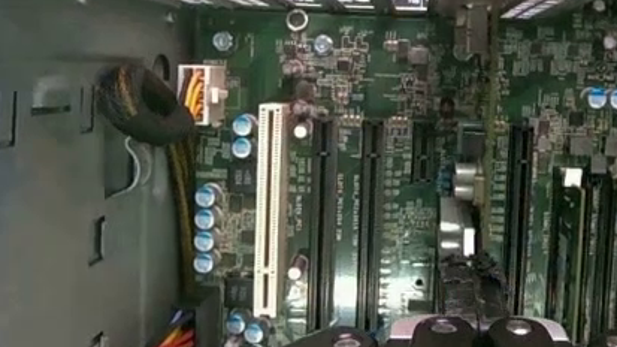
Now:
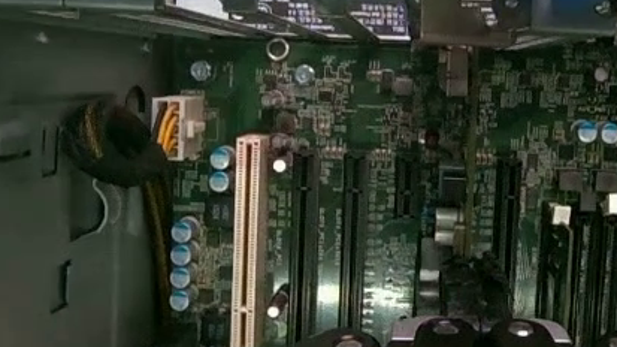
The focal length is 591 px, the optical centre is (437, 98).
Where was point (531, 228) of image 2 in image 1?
[542, 192]
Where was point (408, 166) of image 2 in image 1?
[424, 132]
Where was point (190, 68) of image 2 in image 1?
[212, 38]
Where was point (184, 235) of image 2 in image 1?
[208, 200]
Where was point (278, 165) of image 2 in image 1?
[299, 131]
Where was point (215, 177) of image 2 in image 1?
[238, 143]
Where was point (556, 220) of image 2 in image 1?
[568, 182]
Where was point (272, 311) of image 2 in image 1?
[293, 273]
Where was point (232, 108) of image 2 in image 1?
[253, 78]
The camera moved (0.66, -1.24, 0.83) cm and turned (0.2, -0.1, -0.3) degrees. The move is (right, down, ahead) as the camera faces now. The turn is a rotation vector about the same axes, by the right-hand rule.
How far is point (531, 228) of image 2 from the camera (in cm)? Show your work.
Same point in image 1: (542, 192)
Lens distortion: small
Corrected for the turn = (542, 192) rotated by (-0.2, 0.1, 0.3) degrees = (543, 195)
Disparity in y = 195 - 228 = -33 px
Pixels from centre = 195 - 98 = 97 px
Depth = (focal length × move down - pixels from centre × move ahead) / disparity = (591 × (-1.24) - 97 × 0.83) / (-33) = (-732.84 - 80.51) / (-33) = -813.35 / (-33) = 24.6 cm
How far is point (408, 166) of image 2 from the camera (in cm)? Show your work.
Same point in image 1: (424, 132)
Lens distortion: small
Corrected for the turn = (424, 132) rotated by (-0.2, 0.1, 0.3) degrees = (425, 134)
Disparity in y = 134 - 166 = -32 px
Pixels from centre = 134 - 98 = 36 px
Depth = (focal length × move down - pixels from centre × move ahead) / disparity = (591 × (-1.24) - 36 × 0.83) / (-32) = (-732.84 - 29.88) / (-32) = -762.72 / (-32) = 23.8 cm
